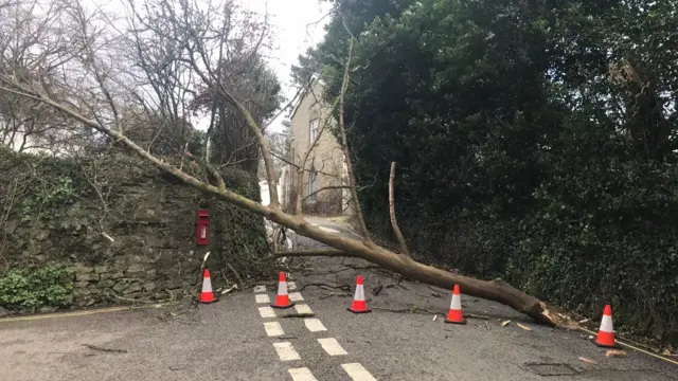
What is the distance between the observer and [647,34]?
6.31 metres

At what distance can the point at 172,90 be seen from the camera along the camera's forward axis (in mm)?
10188

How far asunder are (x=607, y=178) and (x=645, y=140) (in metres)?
0.69

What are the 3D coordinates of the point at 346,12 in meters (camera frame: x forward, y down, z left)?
(13.45, -5.10, -0.23)

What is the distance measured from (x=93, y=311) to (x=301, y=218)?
336 centimetres

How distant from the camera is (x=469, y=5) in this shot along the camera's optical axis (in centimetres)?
900

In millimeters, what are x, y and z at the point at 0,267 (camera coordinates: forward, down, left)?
(6766, 1104, 4867)

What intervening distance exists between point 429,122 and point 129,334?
7.35 metres

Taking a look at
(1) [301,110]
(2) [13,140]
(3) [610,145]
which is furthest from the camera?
(1) [301,110]

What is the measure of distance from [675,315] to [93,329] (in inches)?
278

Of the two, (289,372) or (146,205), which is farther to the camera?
(146,205)

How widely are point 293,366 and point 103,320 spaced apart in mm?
3323

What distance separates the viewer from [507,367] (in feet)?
15.5

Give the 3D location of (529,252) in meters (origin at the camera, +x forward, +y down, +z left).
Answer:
(8.04, 1.06, -3.25)

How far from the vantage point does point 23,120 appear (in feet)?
32.4

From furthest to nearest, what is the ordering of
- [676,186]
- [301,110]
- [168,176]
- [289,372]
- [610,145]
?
[301,110] → [168,176] → [610,145] → [676,186] → [289,372]

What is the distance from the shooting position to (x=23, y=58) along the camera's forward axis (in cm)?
952

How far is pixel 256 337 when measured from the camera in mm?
5590

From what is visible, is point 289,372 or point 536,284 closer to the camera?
point 289,372

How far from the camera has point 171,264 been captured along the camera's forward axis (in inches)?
306

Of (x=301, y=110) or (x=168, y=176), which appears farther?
(x=301, y=110)

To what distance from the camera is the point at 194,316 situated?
6.52 meters

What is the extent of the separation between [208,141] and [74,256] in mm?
4437
